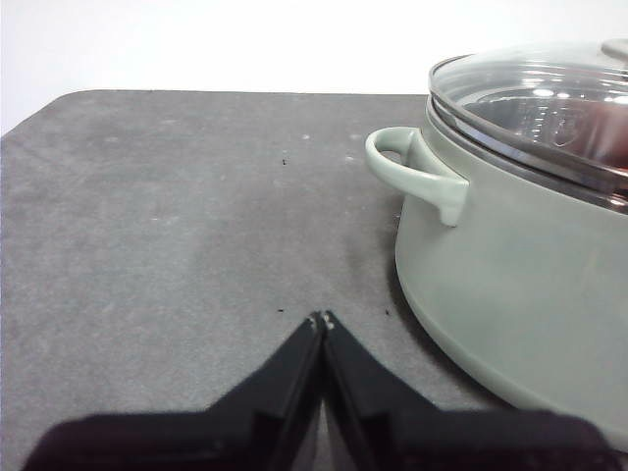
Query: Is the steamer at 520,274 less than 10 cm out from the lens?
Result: No
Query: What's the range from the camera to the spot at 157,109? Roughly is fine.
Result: 65 cm
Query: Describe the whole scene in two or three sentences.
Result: A large pale green pot with a clear lid and a looped side handle sits at the right on a dark grey surface. The dark, blurry tips of a gripper reach in from the bottom edge. The rest of the surface is mostly empty, with a plain white background behind it.
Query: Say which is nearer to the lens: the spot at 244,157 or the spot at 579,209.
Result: The spot at 579,209
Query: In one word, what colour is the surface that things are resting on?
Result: Grey
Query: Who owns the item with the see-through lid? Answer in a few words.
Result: Can't tell from the photo.
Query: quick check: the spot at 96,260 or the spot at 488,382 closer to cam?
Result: The spot at 488,382
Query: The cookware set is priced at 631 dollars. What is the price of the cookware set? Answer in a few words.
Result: 631 dollars
